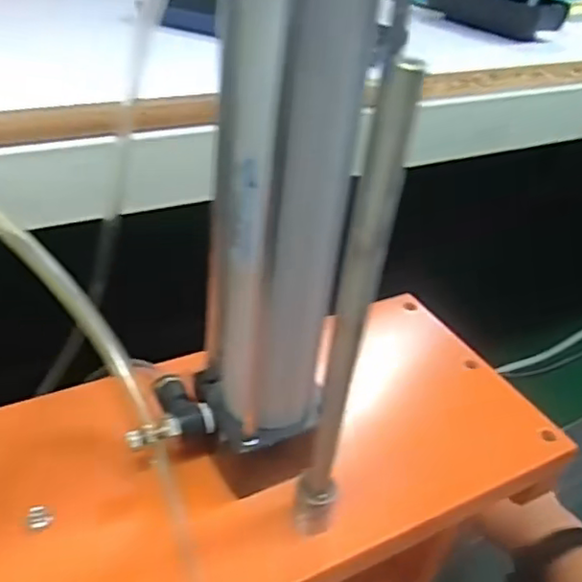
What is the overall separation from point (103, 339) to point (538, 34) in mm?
424

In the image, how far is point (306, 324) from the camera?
20.8 cm

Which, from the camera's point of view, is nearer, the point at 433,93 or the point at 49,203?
the point at 49,203

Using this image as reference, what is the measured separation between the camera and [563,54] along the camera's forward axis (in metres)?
0.473

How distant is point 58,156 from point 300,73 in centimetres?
19.3

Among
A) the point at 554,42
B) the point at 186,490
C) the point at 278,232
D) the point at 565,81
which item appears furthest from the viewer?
the point at 554,42

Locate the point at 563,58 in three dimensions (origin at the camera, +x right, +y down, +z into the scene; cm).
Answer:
(19.9, -16.9, 46.8)

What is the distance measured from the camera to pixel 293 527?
0.235 metres

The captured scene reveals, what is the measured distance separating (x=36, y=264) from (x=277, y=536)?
145mm

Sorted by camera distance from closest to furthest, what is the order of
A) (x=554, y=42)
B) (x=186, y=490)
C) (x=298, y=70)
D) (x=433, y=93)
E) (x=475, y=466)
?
(x=298, y=70)
(x=186, y=490)
(x=475, y=466)
(x=433, y=93)
(x=554, y=42)

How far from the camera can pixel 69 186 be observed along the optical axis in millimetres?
316

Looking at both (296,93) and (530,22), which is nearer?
(296,93)

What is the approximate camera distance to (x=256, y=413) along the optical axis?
226 millimetres

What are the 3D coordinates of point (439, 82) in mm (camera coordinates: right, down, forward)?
(90, -127, 388)

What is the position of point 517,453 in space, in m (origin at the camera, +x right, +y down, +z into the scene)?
(0.102, 0.073, 0.291)

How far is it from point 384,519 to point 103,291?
17.4 cm

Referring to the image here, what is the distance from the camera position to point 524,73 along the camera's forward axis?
423 millimetres

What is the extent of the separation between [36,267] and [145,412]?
2.99 inches

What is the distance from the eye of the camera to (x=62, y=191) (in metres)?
0.316

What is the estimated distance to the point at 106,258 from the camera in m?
0.301

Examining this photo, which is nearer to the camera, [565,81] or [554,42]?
[565,81]

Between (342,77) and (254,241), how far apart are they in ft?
0.173

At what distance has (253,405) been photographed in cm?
22.4
